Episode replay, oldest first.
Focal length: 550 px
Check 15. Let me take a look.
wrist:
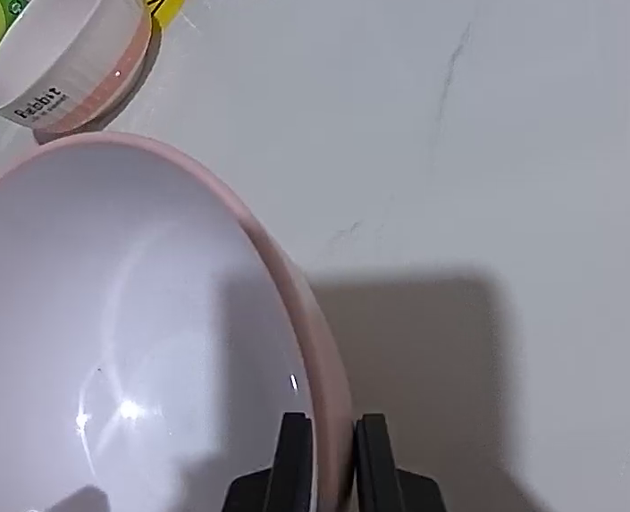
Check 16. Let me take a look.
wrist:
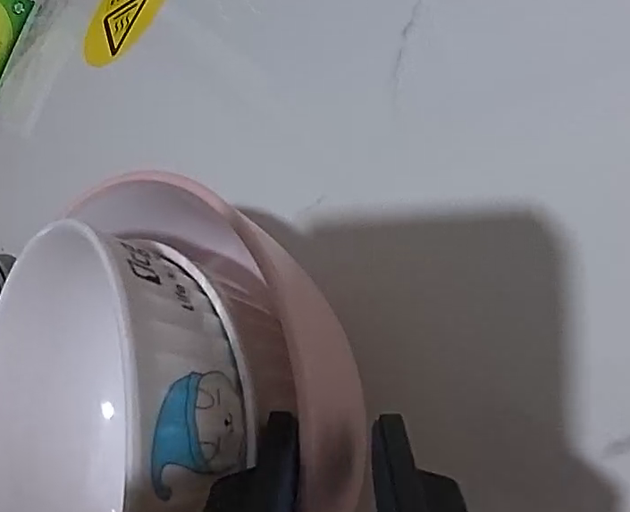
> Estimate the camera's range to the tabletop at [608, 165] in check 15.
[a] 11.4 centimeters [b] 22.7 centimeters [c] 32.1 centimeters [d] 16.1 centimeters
d
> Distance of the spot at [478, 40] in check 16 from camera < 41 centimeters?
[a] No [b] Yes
b
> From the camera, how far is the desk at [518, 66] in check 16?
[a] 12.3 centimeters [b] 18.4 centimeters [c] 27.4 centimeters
b
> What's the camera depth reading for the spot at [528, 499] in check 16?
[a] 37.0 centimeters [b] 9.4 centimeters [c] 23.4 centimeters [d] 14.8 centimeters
d
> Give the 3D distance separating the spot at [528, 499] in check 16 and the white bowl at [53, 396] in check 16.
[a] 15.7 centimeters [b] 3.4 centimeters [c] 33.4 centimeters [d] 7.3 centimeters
a
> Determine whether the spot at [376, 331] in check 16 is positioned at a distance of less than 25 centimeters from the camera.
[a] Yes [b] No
a
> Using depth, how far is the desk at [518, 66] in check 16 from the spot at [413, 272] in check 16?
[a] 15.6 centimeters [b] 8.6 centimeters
b
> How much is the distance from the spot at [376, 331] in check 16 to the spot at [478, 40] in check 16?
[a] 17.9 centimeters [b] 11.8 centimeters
b
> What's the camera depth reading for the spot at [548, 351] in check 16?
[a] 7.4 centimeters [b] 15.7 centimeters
b
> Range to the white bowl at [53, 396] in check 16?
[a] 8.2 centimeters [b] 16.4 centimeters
b
